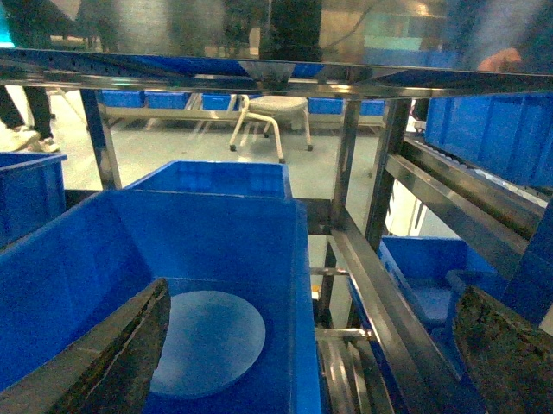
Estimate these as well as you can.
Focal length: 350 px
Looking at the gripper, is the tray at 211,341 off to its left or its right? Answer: left
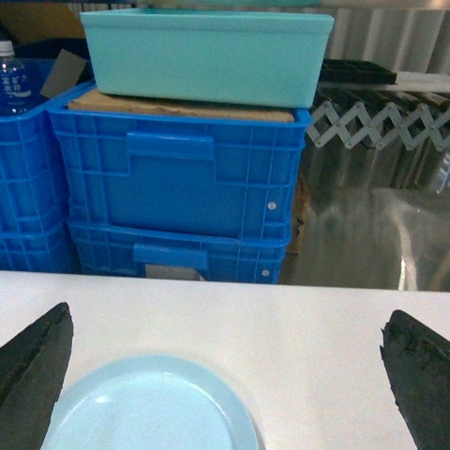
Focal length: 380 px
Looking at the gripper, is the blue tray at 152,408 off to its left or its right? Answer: left
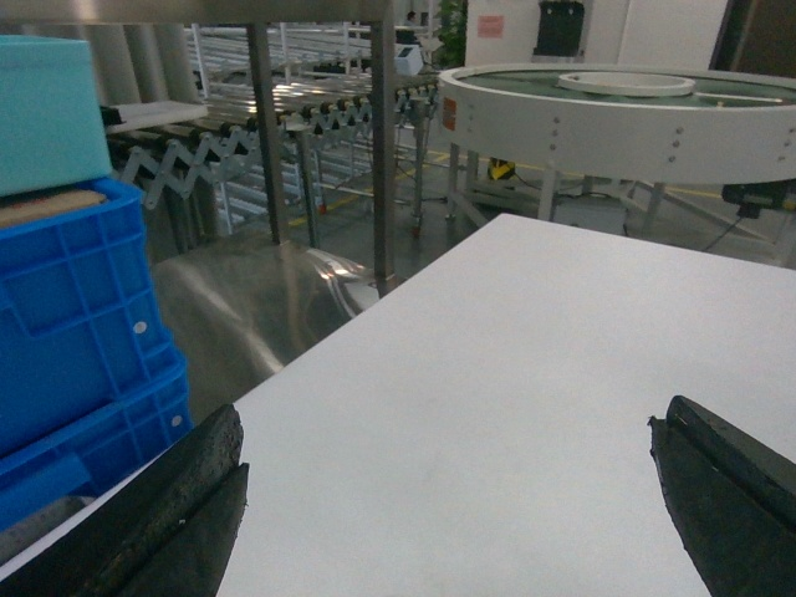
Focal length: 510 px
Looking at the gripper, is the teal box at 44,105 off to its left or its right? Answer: left
